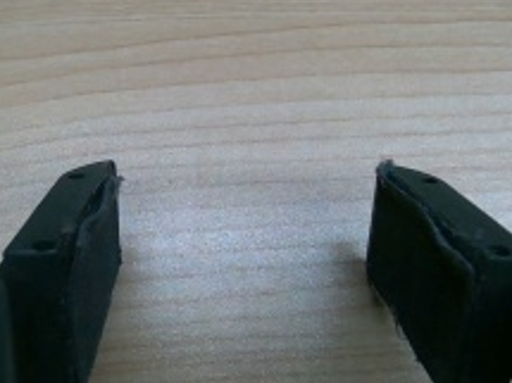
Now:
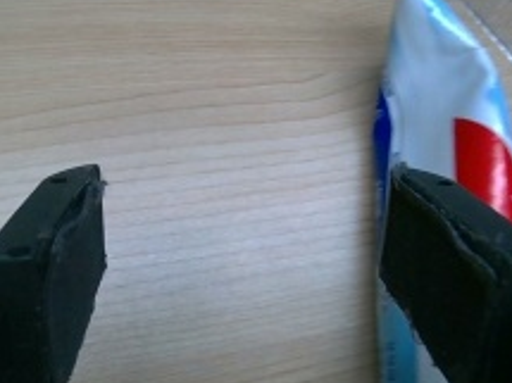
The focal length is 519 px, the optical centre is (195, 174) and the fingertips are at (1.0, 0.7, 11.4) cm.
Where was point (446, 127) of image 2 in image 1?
out of view
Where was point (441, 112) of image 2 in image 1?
out of view
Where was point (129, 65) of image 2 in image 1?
out of view
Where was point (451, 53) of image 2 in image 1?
out of view
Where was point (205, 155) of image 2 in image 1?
[386, 112]
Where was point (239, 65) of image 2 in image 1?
out of view
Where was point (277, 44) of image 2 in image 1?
out of view
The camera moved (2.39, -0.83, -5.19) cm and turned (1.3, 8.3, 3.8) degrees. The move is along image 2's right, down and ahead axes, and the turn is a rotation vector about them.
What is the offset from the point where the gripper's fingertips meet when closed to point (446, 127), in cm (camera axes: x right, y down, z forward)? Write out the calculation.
Same point in image 1: out of view, so can't triangulate
Estimated depth ~ 16.2 cm
Right of the camera = (x - centre x) * depth / focal length = (446 - 195) * 16.2 / 519 = 7.8 cm
Down from the camera = (y - centre y) * depth / focal length = (127 - 174) * 16.2 / 519 = -1.5 cm
Offset = (right, down, depth) - fingertips = (7.8, -1.5, 16.2) - (1.0, 0.7, 11.4) = (6.8, -2.2, 4.8) cm
Would closing now pinch that exact spot? no
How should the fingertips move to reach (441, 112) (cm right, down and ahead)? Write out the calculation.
Same point in image 1: out of view, so can't triangulate
Estimated depth ~ 16.5 cm
Right of the camera = (x - centre x) * depth / focal length = (441 - 195) * 16.5 / 519 = 7.8 cm
Down from the camera = (y - centre y) * depth / focal length = (112 - 174) * 16.5 / 519 = -2.0 cm
Offset = (right, down, depth) - fingertips = (7.8, -2.0, 16.5) - (1.0, 0.7, 11.4) = (6.8, -2.7, 5.1) cm
Would closing now pinch that exact spot? no
